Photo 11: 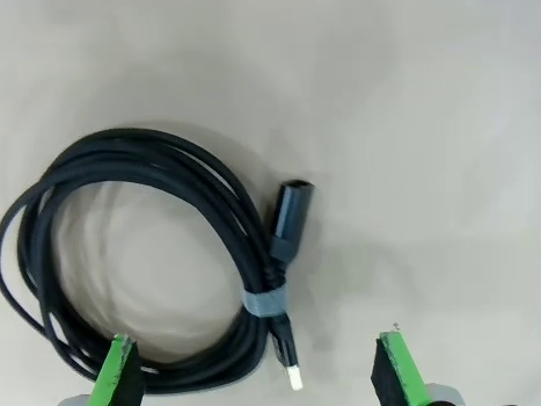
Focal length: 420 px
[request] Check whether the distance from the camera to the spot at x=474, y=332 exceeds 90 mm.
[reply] yes
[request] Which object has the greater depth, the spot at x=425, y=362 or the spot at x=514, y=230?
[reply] the spot at x=425, y=362
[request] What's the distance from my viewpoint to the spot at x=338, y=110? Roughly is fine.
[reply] 160 mm
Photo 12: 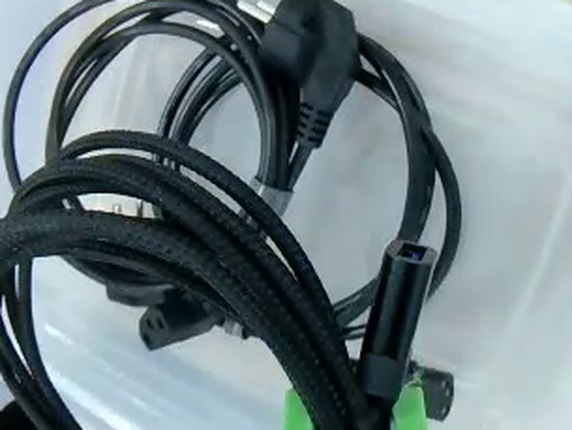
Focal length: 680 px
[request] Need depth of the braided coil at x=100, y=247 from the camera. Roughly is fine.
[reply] 130 mm
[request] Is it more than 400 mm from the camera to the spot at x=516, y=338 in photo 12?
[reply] no
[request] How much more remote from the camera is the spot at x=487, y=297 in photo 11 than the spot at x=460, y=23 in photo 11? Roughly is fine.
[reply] 32 mm
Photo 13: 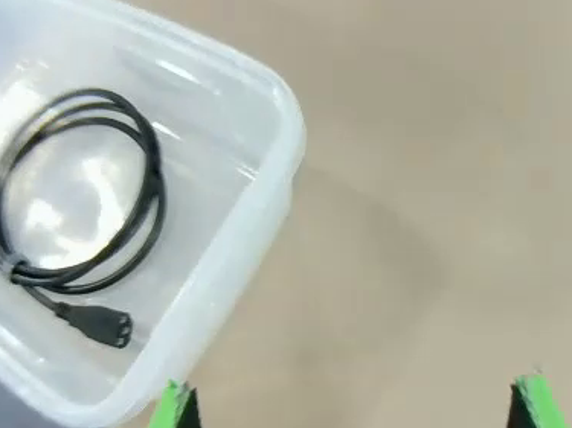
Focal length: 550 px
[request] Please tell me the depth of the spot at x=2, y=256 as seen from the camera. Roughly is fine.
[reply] 366 mm
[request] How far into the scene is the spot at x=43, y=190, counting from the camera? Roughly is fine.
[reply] 402 mm
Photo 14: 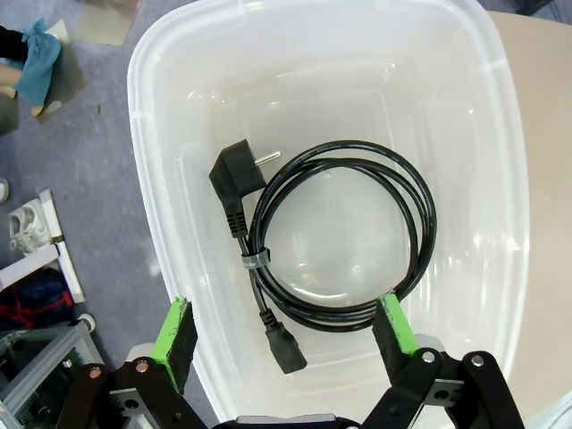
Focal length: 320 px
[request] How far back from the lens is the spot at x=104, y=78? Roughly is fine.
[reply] 1043 mm
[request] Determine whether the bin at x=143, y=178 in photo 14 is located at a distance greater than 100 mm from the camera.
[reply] yes
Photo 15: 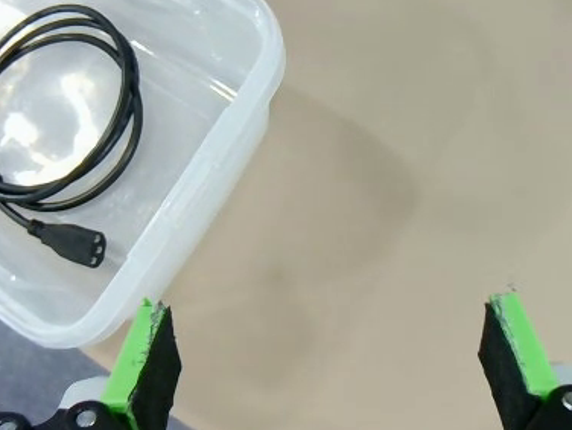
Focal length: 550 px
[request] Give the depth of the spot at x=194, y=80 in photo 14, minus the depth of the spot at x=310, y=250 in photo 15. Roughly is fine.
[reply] -146 mm
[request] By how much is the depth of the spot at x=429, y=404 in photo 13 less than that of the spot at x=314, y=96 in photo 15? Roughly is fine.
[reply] 56 mm
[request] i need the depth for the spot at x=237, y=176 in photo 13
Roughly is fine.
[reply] 386 mm
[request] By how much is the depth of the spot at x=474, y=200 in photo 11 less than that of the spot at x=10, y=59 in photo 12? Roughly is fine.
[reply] 162 mm
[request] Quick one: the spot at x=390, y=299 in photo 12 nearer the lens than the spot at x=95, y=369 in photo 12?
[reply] yes
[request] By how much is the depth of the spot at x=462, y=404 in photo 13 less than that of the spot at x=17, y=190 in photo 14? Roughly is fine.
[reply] 790 mm
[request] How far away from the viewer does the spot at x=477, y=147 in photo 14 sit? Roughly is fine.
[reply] 181 mm
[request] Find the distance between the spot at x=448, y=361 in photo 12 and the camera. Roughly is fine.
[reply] 306 mm
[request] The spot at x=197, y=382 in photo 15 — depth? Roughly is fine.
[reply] 344 mm
